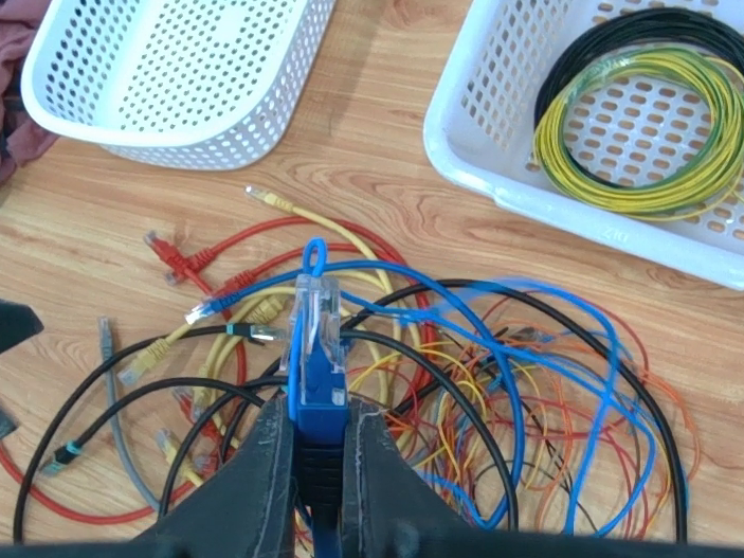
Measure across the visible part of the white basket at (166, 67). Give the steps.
True size ≈ 24.3 cm
Edges: (24, 63), (310, 63)
Size in pixels = 310 − 24 = 286 px
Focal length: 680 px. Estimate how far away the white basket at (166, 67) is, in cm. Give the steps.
Depth = focal length × true size / size in pixels = 680 × 24.3 / 286 = 57.8 cm
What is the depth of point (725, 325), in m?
0.429
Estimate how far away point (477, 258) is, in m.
0.493
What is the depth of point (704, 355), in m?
0.427
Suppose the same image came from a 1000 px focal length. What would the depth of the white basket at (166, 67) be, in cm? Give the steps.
Depth = focal length × true size / size in pixels = 1000 × 24.3 / 286 = 85.0 cm
